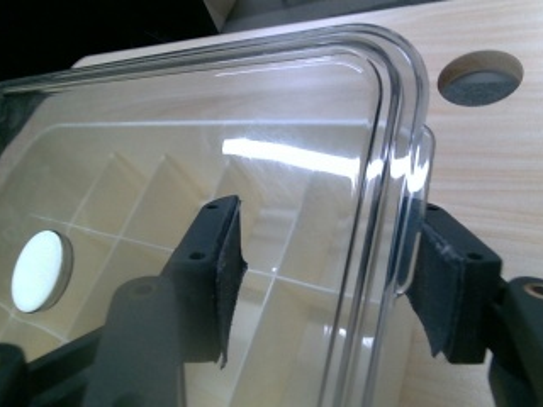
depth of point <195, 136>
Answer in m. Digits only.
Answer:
0.221
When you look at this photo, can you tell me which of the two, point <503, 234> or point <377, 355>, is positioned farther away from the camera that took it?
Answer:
point <503, 234>
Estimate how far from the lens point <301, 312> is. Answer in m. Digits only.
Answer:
0.193
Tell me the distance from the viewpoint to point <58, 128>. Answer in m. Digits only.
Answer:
0.280
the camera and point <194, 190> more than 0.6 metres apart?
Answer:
Nope.
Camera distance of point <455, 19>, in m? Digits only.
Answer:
0.265
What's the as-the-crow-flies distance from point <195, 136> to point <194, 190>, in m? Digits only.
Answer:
0.056
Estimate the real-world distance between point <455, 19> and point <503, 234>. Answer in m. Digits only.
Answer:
0.175
